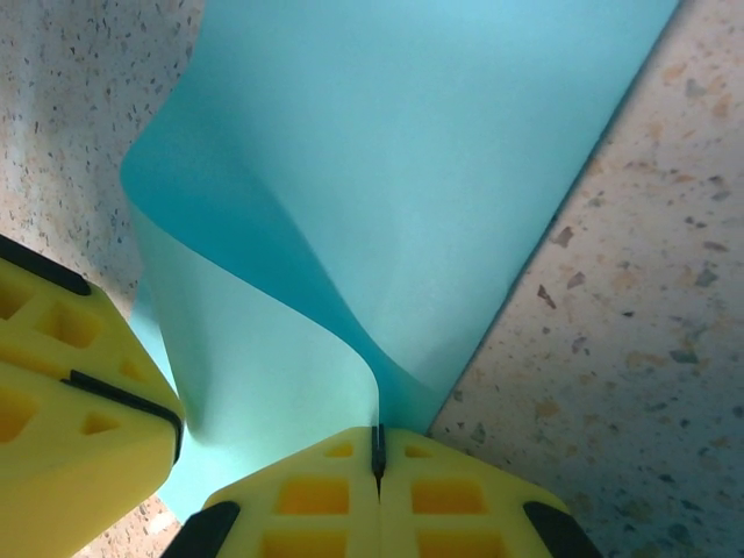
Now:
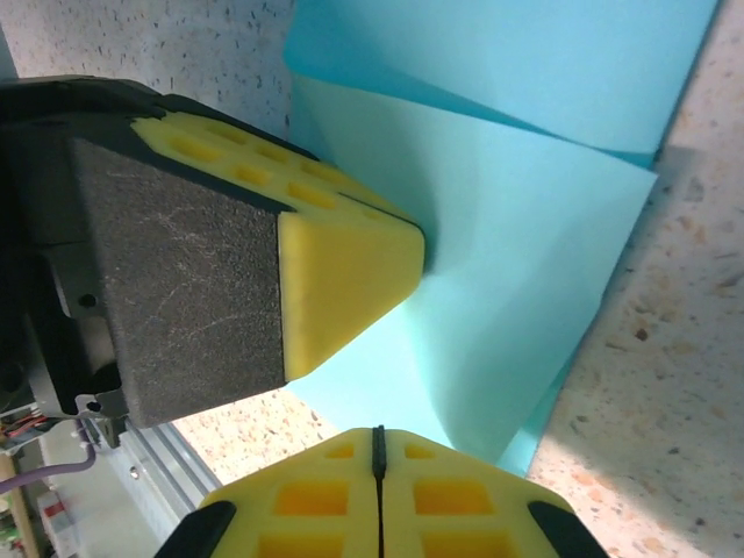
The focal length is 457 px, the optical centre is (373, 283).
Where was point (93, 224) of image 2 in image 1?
out of view
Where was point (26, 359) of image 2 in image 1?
out of view
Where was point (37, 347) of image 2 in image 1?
out of view
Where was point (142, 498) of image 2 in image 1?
out of view
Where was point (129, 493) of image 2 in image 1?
out of view
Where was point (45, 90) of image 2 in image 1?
moved
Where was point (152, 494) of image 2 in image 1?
out of view
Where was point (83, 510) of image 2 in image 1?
out of view
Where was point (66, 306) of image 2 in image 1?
out of view
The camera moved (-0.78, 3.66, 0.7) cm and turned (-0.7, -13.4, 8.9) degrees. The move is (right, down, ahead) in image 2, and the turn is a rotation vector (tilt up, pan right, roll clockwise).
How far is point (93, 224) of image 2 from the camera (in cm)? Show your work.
Match in image 1: out of view, so can't triangulate
Depth by eye ≈ 7.2 cm
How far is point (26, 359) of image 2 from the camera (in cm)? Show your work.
Match in image 1: out of view, so can't triangulate
Depth by eye ≈ 8.9 cm
